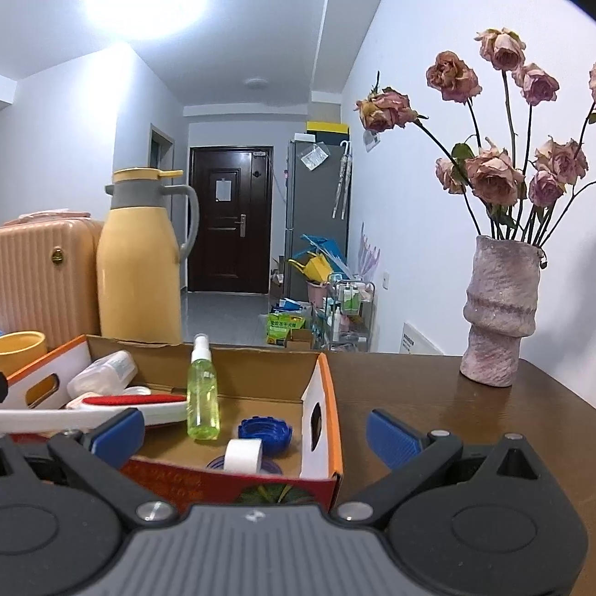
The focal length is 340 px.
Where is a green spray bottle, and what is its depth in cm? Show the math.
Pixel: (203, 394)
Edge pixels: (186, 387), (217, 387)
Span in pixels = 217 − 186 = 31 px
True span ≈ 3.3 cm
Depth = focal length × true span / span in pixels = 340 × 3.3 / 31 = 36.2 cm
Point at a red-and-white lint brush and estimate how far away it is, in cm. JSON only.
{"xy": [81, 415], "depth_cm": 24.9}
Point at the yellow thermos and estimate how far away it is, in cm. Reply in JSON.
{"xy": [138, 266], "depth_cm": 48.3}
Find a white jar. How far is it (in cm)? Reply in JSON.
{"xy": [103, 374], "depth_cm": 37.2}
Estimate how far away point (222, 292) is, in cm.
488.6
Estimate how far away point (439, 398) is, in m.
0.439
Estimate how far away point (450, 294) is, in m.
1.054
